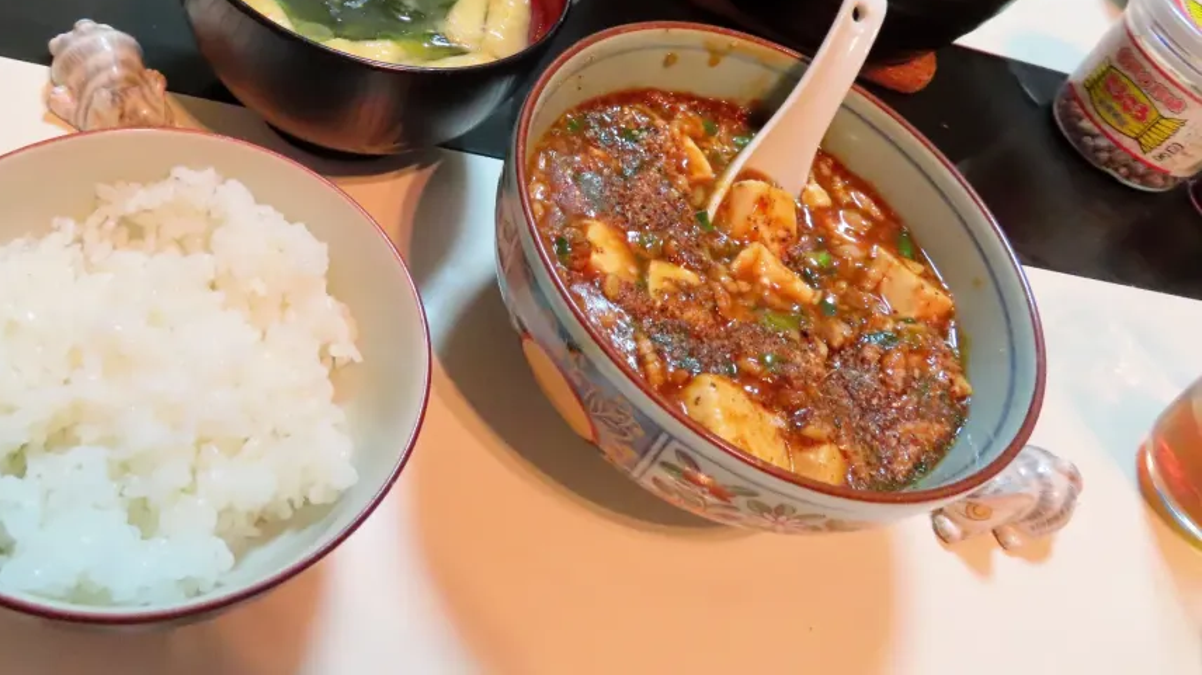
1. Between the black lacquer bowl at <325, 72> and the shell-shaped ceramic rest at <1015, 503>, how far is it?
21.5 cm
2. Do you know how wide the bowl of mapo tofu at <757, 292> is?
15.7 cm
3. Please compute the straight-line distance between the bowl of mapo tofu at <757, 292> and the white ceramic spoon at <813, 96>.
6.0 cm
4. How far off is the shell-shaped ceramic rest at <1015, 503> from whoever took this picture?
37.9 cm
5. please estimate depth for the white ceramic spoon
40.3 cm
